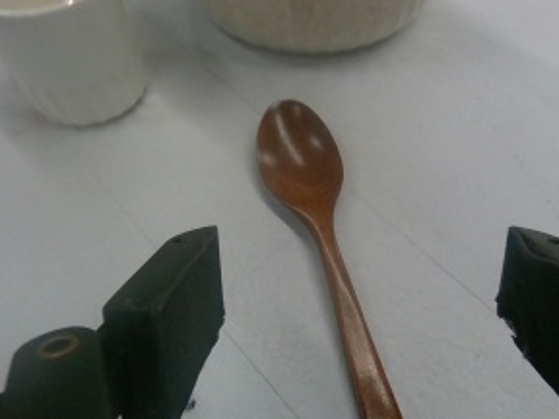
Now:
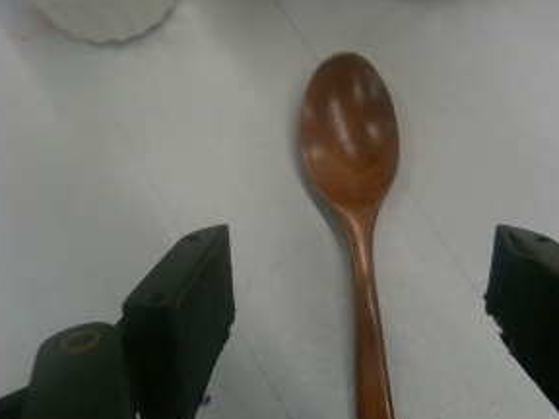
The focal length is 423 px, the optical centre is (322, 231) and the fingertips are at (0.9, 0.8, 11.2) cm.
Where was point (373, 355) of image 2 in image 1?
[355, 329]
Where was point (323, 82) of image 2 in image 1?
[269, 119]
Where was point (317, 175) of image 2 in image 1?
[276, 190]
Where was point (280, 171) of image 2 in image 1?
[245, 197]
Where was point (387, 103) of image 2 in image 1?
[323, 126]
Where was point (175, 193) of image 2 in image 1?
[155, 227]
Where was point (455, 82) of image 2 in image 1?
[375, 115]
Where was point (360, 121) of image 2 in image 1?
[303, 137]
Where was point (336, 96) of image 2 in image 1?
[282, 126]
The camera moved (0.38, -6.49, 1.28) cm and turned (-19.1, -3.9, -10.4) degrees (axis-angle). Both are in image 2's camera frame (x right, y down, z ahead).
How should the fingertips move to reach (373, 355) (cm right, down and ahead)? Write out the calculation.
In image 1: (355, 329)
Lens distortion: small
Corrected for the turn = (355, 329) rotated by (19.1, 3.9, 10.4) degrees = (378, 194)
Parallax in y = 194 - 355 = -161 px
Pixels from centre = 194 - 231 = -37 px
Depth = (focal length * move down - pixels from centre * move ahead) / parallax = (423 * (-6.49) - (-37) * 1.28) / (-161) = (-2745.27 - (-47.36)) / (-161) = -2697.91 / (-161) = 16.8 cm
Right of the camera = (x - centre x) * depth / focal length = (373 - 322) * 16.8 / 423 = 2.0 cm
Down from the camera = (y - centre y) * depth / focal length = (355 - 231) * 16.8 / 423 = 4.9 cm
Offset = (right, down, depth) - fingertips = (2.0, 4.9, 16.8) - (0.9, 0.8, 11.2) = (1.1, 4.1, 5.6) cm
Is that point where the fingertips would close? no
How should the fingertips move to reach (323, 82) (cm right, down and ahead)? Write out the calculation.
In image 1: (269, 119)
Lens distortion: small
Corrected for the turn = (269, 119) rotated by (19.1, 3.9, 10.4) degrees = (330, -59)
Parallax in y = -59 - 82 = -141 px
Pixels from centre = -59 - 231 = -290 px
Depth = (focal length * move down - pixels from centre * move ahead) / parallax = (423 * (-6.49) - (-290) * 1.28) / (-141) = (-2745.27 - (-371.2)) / (-141) = -2374.07 / (-141) = 16.8 cm
Right of the camera = (x - centre x) * depth / focal length = (323 - 322) * 16.8 / 423 = 0.0 cm
Down from the camera = (y - centre y) * depth / focal length = (82 - 231) * 16.8 / 423 = -5.9 cm
Offset = (right, down, depth) - fingertips = (0.0, -5.9, 16.8) - (0.9, 0.8, 11.2) = (-0.9, -6.7, 5.6) cm
Is that point where the fingertips would close? no
